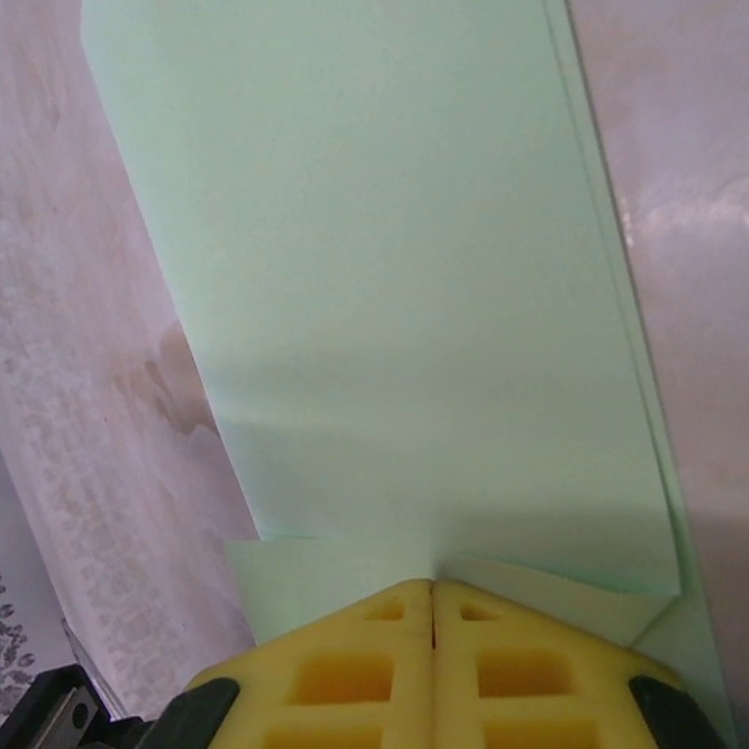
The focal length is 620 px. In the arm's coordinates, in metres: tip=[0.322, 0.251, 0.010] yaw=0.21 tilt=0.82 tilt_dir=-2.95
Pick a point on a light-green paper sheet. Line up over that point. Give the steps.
Light-green paper sheet: at (370, 180)
Going straight down, the gripper lands at: (441, 606)
Error right in the picture: about -0.012 m
Error up in the picture: about 0.063 m
Picture right, in the arm's axes = (cos(yaw), sin(yaw)) = (cos(0.21), sin(0.21)) = (0.978, 0.208)
Picture up, in the arm's axes = (-sin(yaw), cos(yaw)) = (-0.208, 0.978)
Move = error right * picture right + error up * picture up = -0.012 * (0.978, 0.208) + 0.063 * (-0.208, 0.978) = (-0.025, 0.059) m
New position = tip + move = (0.322, 0.251) + (-0.025, 0.059) = (0.297, 0.310) m
Distance to move = sqrt((-0.025)^2 + 0.059^2) = 0.064 m
Lined up before moving (within 0.02 m)? 0.064 >= 0.02, so no
